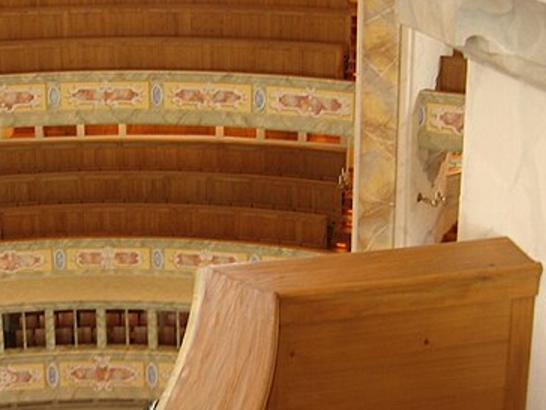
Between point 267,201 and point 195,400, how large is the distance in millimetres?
18455

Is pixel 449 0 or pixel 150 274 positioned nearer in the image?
pixel 449 0

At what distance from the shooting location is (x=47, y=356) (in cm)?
2116

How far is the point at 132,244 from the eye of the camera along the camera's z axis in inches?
844

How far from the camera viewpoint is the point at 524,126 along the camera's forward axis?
471 cm

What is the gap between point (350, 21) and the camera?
21703 mm

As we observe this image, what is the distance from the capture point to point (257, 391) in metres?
3.61

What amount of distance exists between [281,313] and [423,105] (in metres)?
15.2

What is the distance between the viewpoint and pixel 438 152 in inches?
771

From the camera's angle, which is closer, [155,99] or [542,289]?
[542,289]

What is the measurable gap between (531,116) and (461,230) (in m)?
0.76

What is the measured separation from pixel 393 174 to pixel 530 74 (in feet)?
50.4

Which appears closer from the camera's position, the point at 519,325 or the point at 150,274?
the point at 519,325

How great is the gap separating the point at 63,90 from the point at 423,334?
55.7 ft

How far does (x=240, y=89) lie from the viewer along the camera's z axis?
20888 millimetres

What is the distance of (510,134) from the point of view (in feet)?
15.8

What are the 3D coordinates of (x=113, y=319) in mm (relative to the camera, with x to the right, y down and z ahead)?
(-2570, 1838, 21644)

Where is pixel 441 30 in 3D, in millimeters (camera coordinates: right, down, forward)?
(558, -578, 4549)

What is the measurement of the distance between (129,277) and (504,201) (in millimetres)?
16943

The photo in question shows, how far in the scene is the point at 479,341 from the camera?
473 centimetres

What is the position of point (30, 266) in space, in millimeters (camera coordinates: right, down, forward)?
(-3882, 988, 21458)
